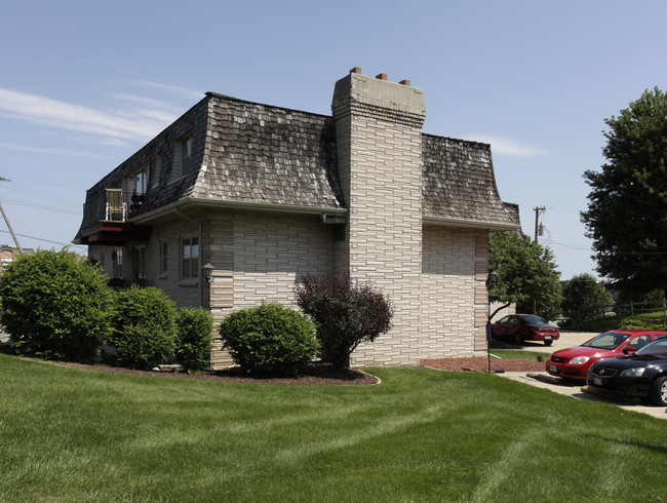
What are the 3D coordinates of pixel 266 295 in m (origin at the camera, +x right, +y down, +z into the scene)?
(-1.70, 1.11, 13.95)

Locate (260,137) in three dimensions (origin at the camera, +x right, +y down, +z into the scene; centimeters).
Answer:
(-187, -292, 1402)

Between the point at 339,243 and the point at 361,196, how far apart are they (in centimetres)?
139

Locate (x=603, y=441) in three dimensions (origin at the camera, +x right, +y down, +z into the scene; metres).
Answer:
(3.87, 2.72, 7.86)

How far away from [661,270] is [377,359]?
85.8ft

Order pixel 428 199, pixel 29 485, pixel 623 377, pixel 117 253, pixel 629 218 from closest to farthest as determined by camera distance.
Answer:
1. pixel 29 485
2. pixel 623 377
3. pixel 428 199
4. pixel 117 253
5. pixel 629 218

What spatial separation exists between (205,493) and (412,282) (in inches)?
416

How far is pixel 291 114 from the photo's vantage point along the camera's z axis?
14.7m

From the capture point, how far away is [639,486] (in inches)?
240

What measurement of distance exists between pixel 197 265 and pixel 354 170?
4845 millimetres

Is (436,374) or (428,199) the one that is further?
(428,199)

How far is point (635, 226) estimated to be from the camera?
34.0 metres

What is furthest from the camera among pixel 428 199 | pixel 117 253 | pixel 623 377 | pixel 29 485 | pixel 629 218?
pixel 629 218

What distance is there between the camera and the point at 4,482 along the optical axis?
480cm

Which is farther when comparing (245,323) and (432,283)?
(432,283)

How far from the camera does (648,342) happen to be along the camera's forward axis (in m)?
14.2

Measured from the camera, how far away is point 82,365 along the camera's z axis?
416 inches

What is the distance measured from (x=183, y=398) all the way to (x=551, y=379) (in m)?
9.78

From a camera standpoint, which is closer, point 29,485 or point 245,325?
point 29,485

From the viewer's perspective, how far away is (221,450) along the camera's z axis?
20.6 ft

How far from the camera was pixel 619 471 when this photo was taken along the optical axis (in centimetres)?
652

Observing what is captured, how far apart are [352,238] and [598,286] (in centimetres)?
3317

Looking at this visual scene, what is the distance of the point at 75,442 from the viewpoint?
19.5ft
